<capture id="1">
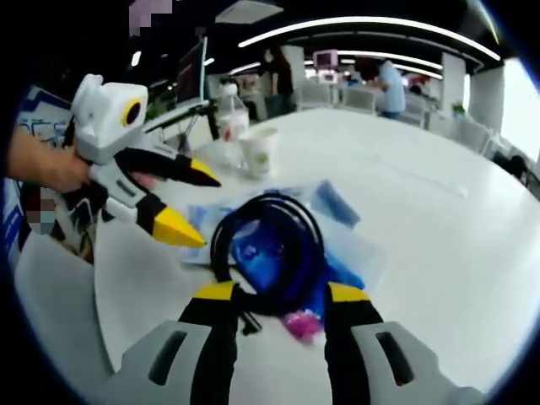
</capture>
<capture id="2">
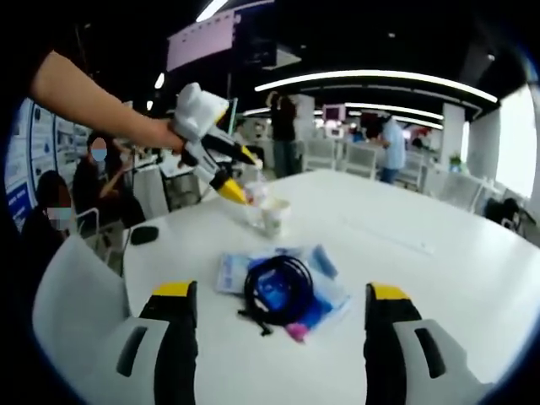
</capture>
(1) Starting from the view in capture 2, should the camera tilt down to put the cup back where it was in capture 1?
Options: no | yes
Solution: yes
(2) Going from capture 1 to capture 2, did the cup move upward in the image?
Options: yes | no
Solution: no
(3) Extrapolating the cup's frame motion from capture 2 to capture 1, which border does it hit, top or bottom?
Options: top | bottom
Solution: top
